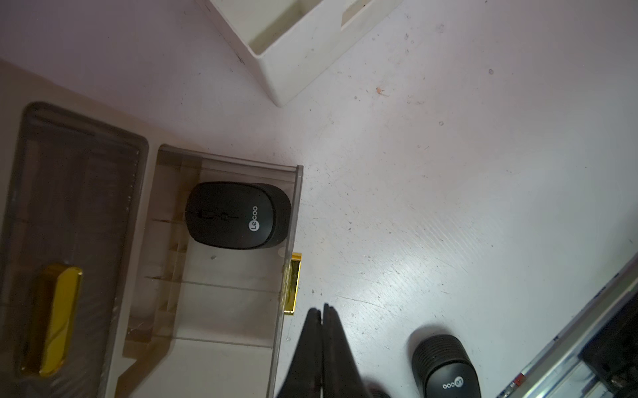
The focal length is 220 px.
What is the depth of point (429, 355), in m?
0.234
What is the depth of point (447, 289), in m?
0.250
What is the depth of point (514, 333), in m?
0.249
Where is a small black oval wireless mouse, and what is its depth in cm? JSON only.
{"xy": [238, 216], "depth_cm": 20.0}
